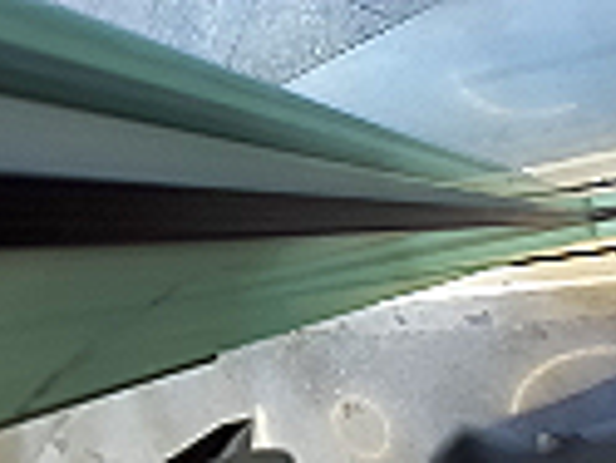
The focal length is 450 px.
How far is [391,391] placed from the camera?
1.080m

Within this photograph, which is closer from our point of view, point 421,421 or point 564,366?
point 564,366

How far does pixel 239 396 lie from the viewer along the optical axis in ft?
4.618

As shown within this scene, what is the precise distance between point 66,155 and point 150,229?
1.14 inches

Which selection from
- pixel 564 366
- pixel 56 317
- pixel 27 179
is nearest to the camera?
pixel 27 179

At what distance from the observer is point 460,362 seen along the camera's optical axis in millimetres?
974

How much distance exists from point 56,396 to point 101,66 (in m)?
0.109

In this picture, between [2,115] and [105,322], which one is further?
[105,322]

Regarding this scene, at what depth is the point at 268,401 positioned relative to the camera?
52.49 inches

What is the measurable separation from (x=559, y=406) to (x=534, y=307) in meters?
0.193

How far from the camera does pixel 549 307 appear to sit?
86.0 cm

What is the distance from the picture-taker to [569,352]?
84.1cm

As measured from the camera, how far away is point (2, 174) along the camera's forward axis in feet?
0.355

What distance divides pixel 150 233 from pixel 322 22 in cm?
118.1

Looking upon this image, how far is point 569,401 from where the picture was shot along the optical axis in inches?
32.74

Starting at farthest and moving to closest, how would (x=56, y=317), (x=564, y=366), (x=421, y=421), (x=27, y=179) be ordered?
(x=421, y=421), (x=564, y=366), (x=56, y=317), (x=27, y=179)

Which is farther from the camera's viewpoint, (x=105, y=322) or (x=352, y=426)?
(x=352, y=426)

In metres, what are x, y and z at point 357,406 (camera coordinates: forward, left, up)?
(1.144, -0.128, -0.455)

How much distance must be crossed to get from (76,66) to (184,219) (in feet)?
0.205

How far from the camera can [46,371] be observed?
13.7cm

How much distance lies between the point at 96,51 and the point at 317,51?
3.719 feet

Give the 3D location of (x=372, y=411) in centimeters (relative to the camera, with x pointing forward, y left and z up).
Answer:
(111.7, -16.3, -45.8)

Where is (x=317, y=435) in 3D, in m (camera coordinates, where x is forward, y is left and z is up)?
(1.227, -0.028, -0.567)
